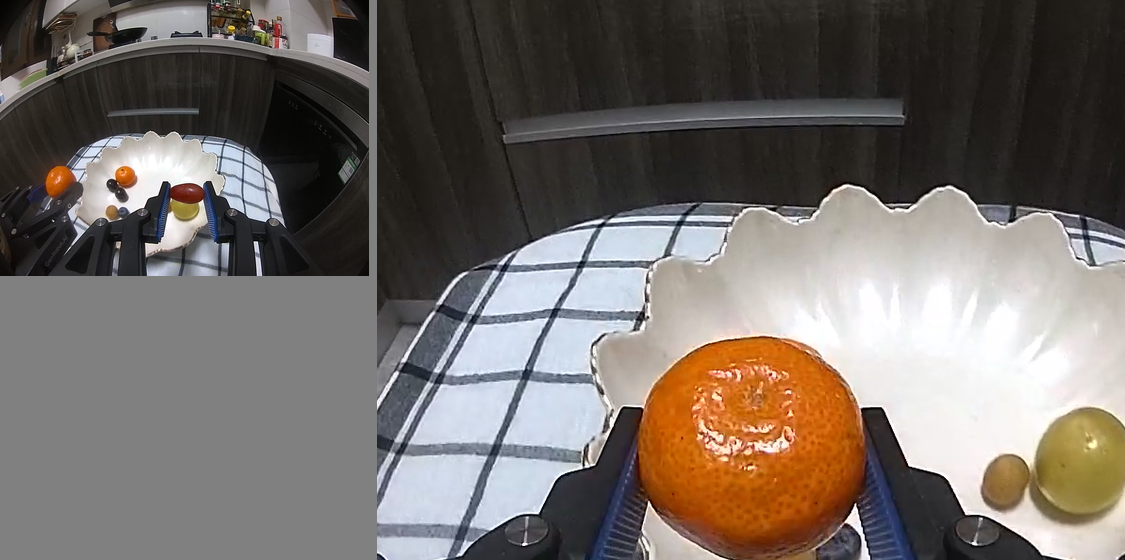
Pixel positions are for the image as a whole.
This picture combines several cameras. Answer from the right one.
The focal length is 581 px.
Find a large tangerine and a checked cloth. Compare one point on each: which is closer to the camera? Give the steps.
Large tangerine: at (752, 446), depth ≈ 9.2 cm
Checked cloth: at (494, 377), depth ≈ 32.1 cm
Compare the depths: 9.2 < 32.1
Closer: large tangerine
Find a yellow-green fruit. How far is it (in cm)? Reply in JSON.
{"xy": [1083, 461], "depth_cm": 20.5}
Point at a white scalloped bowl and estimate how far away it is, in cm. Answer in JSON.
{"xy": [946, 313], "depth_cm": 32.6}
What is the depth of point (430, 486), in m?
0.258
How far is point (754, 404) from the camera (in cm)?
9.7
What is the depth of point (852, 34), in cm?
69.5
